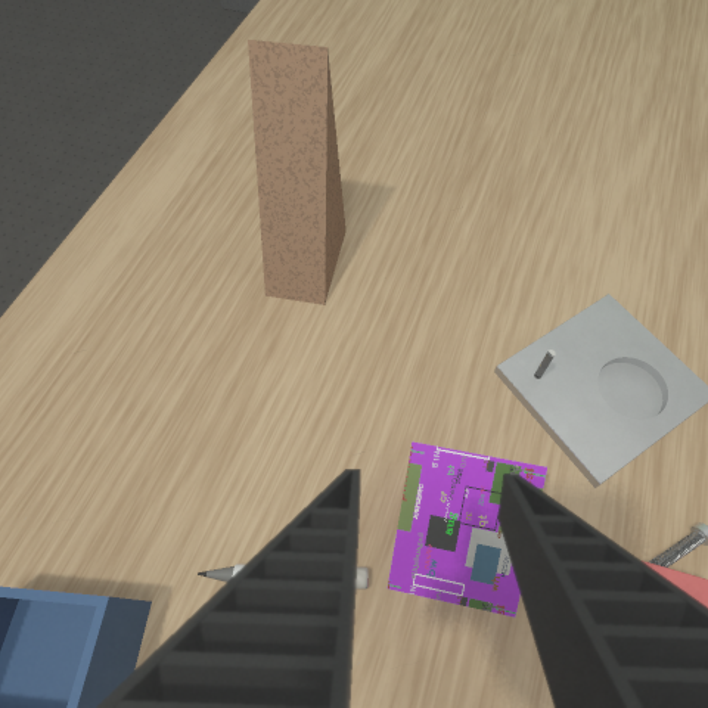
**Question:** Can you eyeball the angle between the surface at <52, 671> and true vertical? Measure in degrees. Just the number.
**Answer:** 90

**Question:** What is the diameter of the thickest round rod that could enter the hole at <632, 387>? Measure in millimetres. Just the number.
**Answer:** 46

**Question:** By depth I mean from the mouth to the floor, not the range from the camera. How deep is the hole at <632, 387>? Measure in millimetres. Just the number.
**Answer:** 8

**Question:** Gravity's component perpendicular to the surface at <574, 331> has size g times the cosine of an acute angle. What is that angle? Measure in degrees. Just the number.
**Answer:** 0

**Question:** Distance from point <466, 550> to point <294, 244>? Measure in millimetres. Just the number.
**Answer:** 236

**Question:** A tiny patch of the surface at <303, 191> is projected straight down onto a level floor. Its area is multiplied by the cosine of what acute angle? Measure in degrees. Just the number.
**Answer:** 64

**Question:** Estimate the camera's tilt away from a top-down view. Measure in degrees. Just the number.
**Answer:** 28

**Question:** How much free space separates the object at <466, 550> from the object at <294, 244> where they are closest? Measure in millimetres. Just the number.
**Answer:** 142

